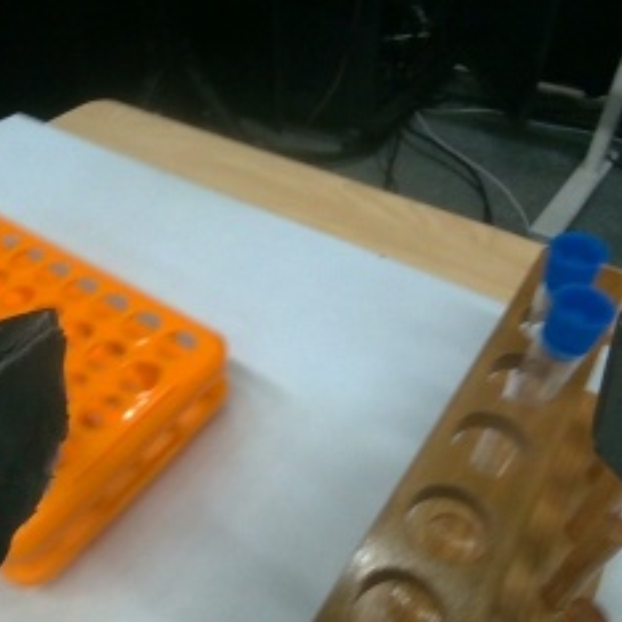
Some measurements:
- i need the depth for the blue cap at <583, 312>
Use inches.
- 6.4 inches
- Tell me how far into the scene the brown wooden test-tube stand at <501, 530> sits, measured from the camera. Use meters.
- 0.155 meters
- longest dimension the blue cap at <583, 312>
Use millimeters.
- 21 millimeters
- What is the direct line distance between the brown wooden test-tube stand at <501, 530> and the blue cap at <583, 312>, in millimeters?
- 64 millimeters
